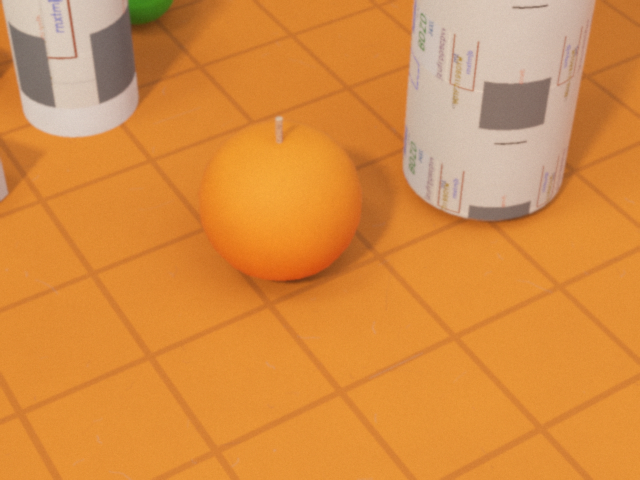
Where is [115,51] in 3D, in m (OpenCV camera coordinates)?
(-0.085, -0.078, 0.518)

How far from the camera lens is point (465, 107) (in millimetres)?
456

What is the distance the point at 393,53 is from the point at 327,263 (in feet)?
0.53

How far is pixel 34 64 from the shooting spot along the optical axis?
513 millimetres

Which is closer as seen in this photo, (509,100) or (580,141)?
(509,100)

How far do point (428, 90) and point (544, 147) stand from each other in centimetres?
4.9

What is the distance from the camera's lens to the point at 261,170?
43.7 cm

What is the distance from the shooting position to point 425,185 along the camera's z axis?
1.618 feet

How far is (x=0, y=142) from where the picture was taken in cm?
53.2

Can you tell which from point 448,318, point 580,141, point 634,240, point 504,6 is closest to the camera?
point 504,6

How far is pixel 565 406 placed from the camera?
0.43m

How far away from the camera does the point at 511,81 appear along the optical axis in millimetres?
444

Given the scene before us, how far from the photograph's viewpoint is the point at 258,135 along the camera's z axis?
1.472 ft

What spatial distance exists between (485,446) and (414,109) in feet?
0.45

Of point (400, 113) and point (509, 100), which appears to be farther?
point (400, 113)

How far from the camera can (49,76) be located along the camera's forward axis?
51.4 centimetres

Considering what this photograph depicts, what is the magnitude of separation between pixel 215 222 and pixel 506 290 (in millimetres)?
113

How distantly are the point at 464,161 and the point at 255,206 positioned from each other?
8.8cm

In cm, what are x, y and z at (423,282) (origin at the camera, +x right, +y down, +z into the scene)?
(3.9, 1.6, 47.3)

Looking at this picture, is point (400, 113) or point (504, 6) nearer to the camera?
point (504, 6)

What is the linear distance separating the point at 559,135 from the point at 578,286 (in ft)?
0.19

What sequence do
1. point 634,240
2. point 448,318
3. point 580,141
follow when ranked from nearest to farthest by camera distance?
1. point 448,318
2. point 634,240
3. point 580,141

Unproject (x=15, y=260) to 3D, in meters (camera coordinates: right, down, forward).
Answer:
(-0.117, 0.008, 0.480)
